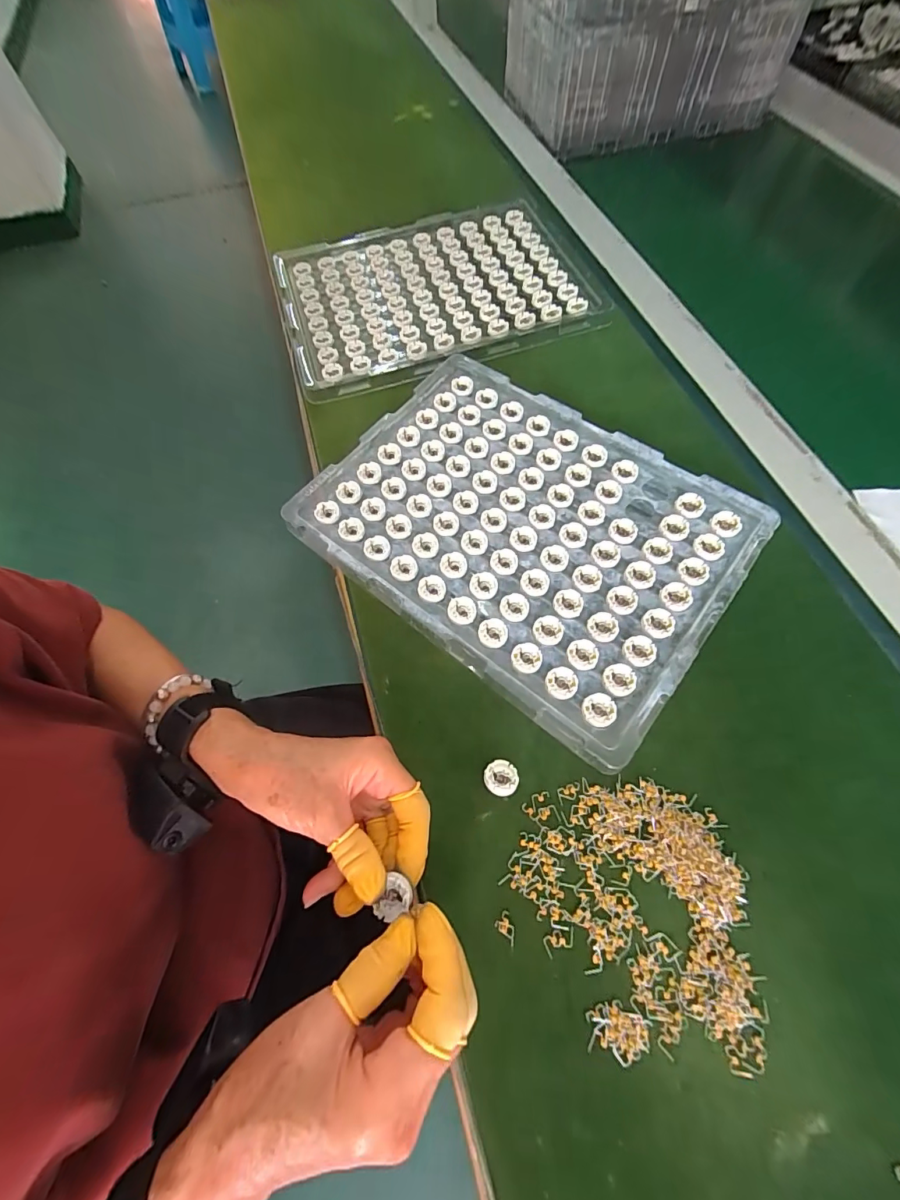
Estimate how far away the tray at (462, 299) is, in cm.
51.3
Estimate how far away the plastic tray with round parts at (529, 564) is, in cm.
37.6
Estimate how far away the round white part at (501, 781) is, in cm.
30.0
